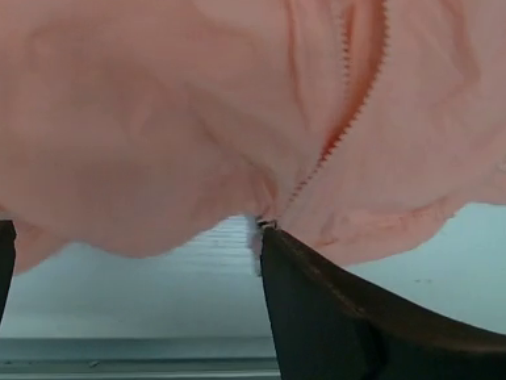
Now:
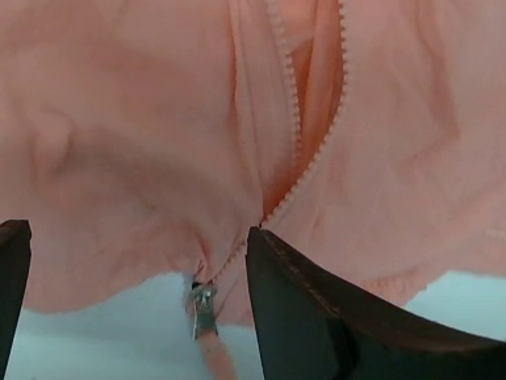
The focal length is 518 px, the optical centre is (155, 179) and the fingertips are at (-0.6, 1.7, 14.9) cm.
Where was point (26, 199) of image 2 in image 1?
[124, 151]
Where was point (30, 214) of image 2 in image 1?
[123, 168]
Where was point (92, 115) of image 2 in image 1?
[178, 76]
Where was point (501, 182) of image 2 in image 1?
out of view
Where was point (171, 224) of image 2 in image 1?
[241, 171]
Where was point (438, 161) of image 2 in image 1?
[461, 101]
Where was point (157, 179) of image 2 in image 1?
[230, 130]
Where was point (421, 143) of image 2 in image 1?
[446, 88]
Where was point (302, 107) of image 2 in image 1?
[349, 60]
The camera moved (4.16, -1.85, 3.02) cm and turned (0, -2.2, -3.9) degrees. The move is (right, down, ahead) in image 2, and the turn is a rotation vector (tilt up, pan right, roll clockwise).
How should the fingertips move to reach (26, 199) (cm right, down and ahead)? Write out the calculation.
Same point in image 1: (124, 151)
Lens distortion: small
Corrected for the turn = (124, 151) rotated by (0, 2.2, 3.9) degrees = (146, 150)
Parallax in x = 146 - 26 = 120 px
Pixels from centre = 146 - 155 = -9 px
Depth = (focal length × move right - pixels from centre × move ahead) / parallax = (518 × 4.16 - (-9) × 3.02) / 120 = (2154.88 - (-27.18)) / 120 = 2182.06 / 120 = 18.2 cm
Right of the camera = (x - centre x) × depth / focal length = (26 - 155) × 18.2 / 518 = -4.5 cm
Down from the camera = (y - centre y) × depth / focal length = (199 - 179) × 18.2 / 518 = 0.7 cm
From the fingertips = (right, down, depth) - fingertips = (-4.5, 0.7, 18.2) - (-0.6, 1.7, 14.9) = (-3.9, -1.0, 3.3) cm
Between the fingers? no
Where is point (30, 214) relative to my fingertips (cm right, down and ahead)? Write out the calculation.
Same point in image 1: (123, 168)
Lens distortion: small
Corrected for the turn = (123, 168) rotated by (0, 2.2, 3.9) degrees = (144, 167)
Parallax in x = 144 - 30 = 114 px
Pixels from centre = 144 - 155 = -11 px
Depth = (focal length × move right - pixels from centre × move ahead) / parallax = (518 × 4.16 - (-11) × 3.02) / 114 = (2154.88 - (-33.22)) / 114 = 2188.1 / 114 = 19.2 cm
Right of the camera = (x - centre x) × depth / focal length = (30 - 155) × 19.2 / 518 = -4.6 cm
Down from the camera = (y - centre y) × depth / focal length = (214 - 179) × 19.2 / 518 = 1.3 cm
From the fingertips = (right, down, depth) - fingertips = (-4.6, 1.3, 19.2) - (-0.6, 1.7, 14.9) = (-4.0, -0.4, 4.3) cm
Between the fingers? no
